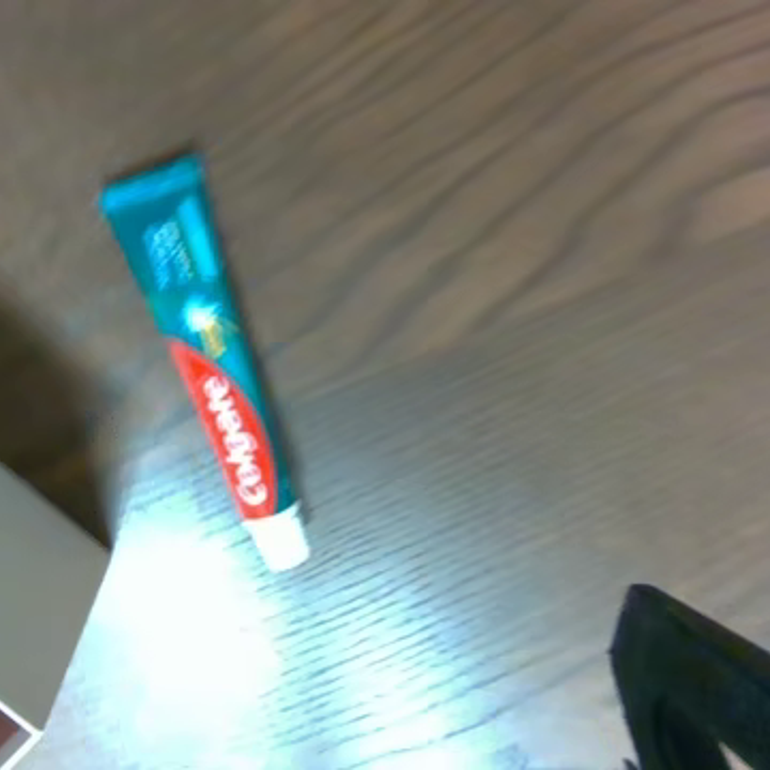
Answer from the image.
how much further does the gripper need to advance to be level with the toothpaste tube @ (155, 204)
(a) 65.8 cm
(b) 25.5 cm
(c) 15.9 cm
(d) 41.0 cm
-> (c) 15.9 cm
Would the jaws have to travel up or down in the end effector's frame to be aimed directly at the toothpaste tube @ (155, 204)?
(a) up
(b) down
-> (a) up
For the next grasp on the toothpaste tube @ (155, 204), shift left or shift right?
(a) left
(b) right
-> (a) left
